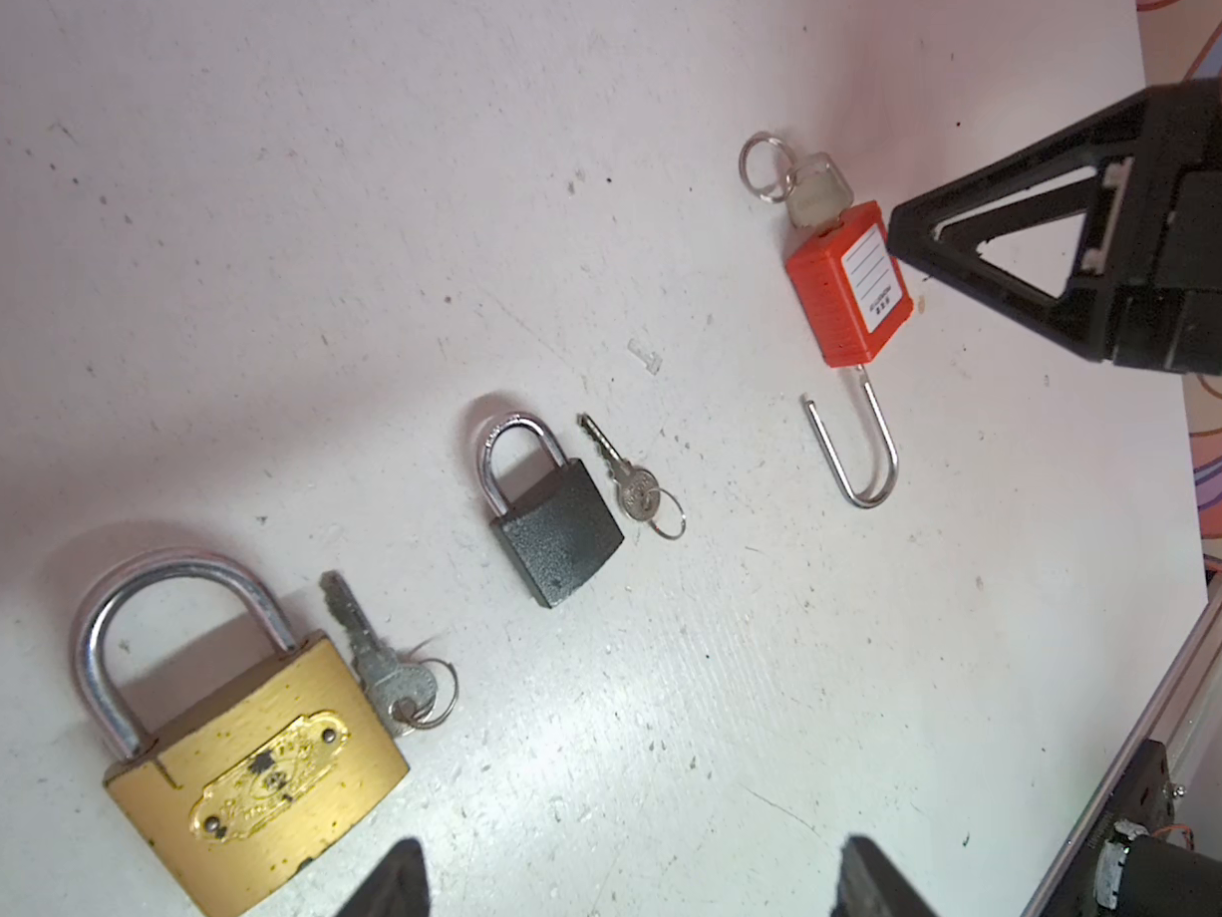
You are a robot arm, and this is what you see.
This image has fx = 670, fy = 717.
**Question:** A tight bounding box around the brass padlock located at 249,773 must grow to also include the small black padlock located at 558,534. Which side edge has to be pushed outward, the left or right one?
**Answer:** Right

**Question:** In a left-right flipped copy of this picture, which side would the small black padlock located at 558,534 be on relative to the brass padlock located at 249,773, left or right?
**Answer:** Left

